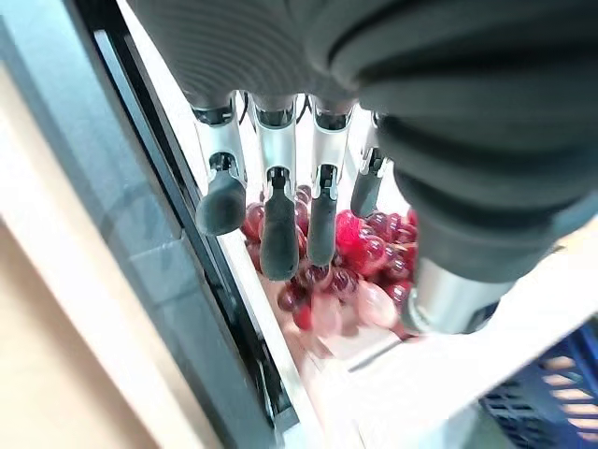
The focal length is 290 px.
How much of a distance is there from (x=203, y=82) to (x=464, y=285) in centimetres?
8.8

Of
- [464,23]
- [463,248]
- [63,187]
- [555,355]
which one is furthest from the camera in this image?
[555,355]

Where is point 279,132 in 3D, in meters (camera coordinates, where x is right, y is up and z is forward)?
(-0.012, 0.049, 0.129)

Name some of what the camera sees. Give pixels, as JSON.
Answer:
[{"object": "red grapes", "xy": [355, 262]}]

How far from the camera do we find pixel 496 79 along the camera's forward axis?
0.043 metres

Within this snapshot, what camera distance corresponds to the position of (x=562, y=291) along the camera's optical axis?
22.9 centimetres

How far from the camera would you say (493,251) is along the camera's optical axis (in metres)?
0.061

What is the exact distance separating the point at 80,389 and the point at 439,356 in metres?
0.207

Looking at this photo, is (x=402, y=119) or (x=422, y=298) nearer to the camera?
(x=402, y=119)

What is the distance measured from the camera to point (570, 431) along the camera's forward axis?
33.0 centimetres

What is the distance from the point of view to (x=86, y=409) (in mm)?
122

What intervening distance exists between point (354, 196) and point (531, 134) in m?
0.116

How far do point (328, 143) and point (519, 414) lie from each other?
493 millimetres

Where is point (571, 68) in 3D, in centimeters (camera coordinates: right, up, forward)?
(3.5, 2.3, 3.9)

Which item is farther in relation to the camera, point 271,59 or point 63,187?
point 63,187

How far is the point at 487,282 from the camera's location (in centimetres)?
6.6

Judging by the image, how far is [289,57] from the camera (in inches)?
2.61

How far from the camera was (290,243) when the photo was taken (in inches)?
5.15
